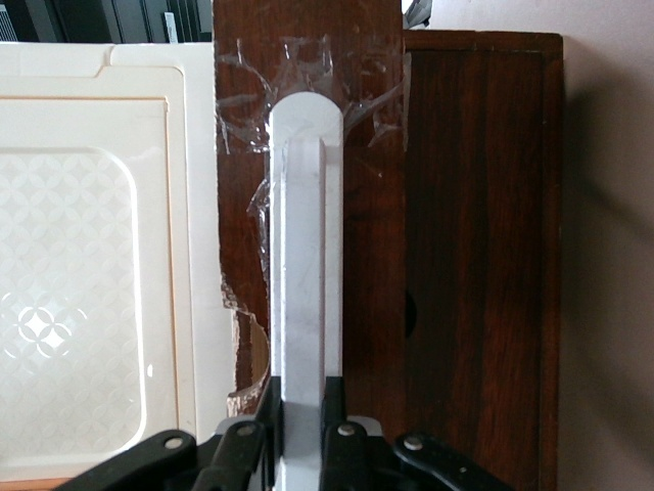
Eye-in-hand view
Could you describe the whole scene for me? Black gripper fingers reach in from the bottom toward a long silvery-white bar set against a dark brown wooden panel with clear tape and a damaged edge. To the left is a white panel with a patterned, shiny surface. To the right are more dark wood and a pale wall.
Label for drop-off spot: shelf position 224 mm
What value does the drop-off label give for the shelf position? 224 mm
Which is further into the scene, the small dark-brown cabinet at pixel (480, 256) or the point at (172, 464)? small dark-brown cabinet at pixel (480, 256)
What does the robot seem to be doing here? It seems to be reaching for or gripping a long silvery-white bar in front of a dark wooden panel.
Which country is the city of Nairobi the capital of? Nairobi is the capital of Kenya.
